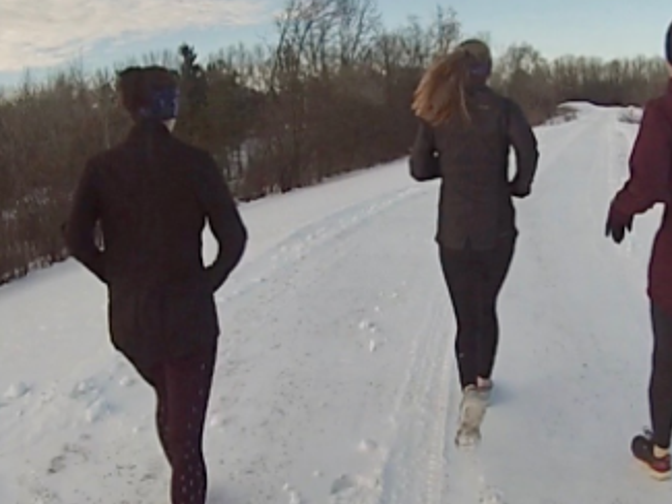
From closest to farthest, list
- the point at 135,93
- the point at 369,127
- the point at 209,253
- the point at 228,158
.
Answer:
the point at 135,93, the point at 209,253, the point at 228,158, the point at 369,127

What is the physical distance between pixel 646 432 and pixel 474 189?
1522mm

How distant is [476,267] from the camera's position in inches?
151

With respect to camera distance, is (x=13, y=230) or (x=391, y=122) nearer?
(x=13, y=230)

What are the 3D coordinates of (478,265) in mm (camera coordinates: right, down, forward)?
(754, 70, 3818)

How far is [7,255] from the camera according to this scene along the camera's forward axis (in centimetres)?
1257

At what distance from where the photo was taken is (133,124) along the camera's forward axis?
2.71 m

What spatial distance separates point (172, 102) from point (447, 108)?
4.70 feet

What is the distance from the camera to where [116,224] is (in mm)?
2683

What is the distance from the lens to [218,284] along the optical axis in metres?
2.81

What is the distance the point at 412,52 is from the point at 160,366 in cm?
4980

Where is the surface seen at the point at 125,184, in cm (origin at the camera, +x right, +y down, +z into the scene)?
(-72, -23, 264)

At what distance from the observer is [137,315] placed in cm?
270

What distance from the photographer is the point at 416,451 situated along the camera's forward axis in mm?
3842

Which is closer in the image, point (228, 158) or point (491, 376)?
point (491, 376)

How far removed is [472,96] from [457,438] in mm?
1789

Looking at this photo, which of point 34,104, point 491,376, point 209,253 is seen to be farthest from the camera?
point 34,104

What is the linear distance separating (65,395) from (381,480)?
2375 millimetres

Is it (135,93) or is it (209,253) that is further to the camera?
(209,253)

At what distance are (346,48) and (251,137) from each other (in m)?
26.3

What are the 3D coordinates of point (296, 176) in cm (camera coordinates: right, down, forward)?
(-128, -253, 2516)

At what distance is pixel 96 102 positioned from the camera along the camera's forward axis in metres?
17.5

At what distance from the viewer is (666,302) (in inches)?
116
